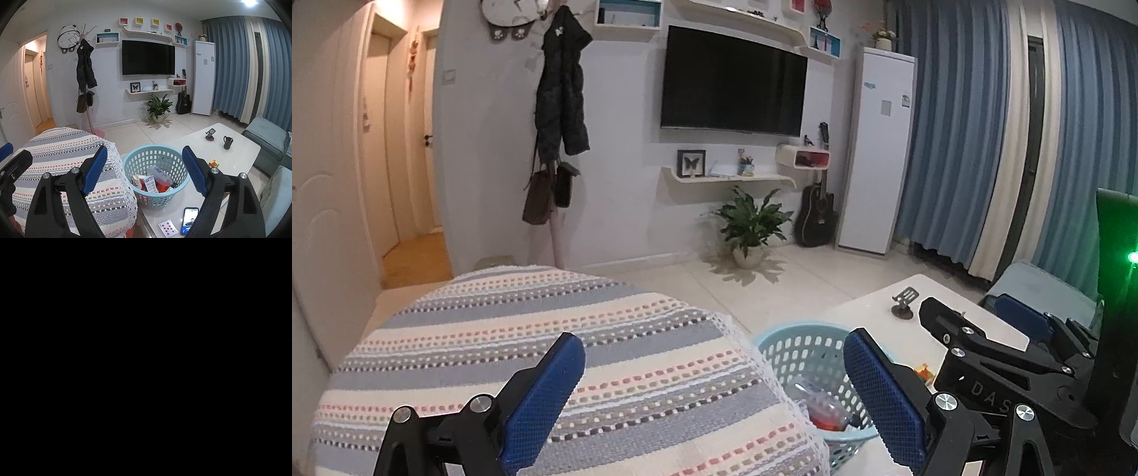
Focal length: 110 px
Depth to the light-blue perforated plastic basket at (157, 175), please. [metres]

0.47 m.

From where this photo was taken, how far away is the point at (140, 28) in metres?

1.57 m.

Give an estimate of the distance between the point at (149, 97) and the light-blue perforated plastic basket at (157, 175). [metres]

1.81 m.

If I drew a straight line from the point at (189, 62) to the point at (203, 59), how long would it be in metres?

0.40 m.

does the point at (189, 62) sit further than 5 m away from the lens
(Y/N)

N.

